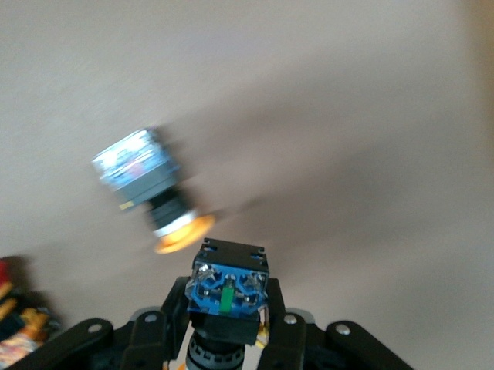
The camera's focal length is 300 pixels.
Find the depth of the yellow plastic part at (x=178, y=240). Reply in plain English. About 20.2 centimetres.
